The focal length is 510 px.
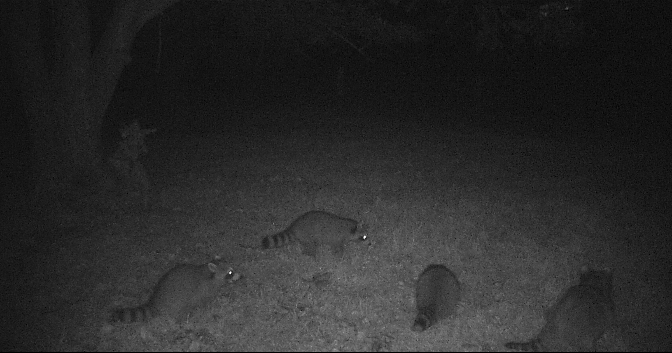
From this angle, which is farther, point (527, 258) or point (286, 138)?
point (286, 138)

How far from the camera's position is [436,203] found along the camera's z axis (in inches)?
374

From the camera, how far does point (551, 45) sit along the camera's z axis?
12.0 metres

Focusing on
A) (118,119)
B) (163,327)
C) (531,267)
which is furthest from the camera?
(118,119)

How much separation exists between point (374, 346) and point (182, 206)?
552 centimetres

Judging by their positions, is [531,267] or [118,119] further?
[118,119]

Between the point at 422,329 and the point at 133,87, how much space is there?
28712 mm

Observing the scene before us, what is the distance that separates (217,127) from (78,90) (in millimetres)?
9953

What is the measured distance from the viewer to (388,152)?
48.1ft

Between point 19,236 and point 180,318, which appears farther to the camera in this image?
point 19,236

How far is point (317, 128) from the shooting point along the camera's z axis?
19.5m

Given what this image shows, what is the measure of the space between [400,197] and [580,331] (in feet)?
16.8

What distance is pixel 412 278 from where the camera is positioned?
6.57 m

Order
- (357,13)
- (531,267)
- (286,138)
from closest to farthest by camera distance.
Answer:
(531,267) < (357,13) < (286,138)

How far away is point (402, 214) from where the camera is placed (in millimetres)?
8867

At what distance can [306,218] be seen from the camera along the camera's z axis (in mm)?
7539

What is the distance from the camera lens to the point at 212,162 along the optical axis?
13.0 metres

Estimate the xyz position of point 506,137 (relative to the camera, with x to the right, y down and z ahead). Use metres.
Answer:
(6.01, -1.37, 17.91)

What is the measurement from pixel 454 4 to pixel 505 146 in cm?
581

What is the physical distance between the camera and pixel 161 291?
5672mm

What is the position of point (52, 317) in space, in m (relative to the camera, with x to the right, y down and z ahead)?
(-3.09, 1.55, 5.55)

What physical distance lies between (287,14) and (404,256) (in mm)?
7139

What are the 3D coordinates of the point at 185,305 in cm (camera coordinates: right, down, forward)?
(-168, 144, 568)
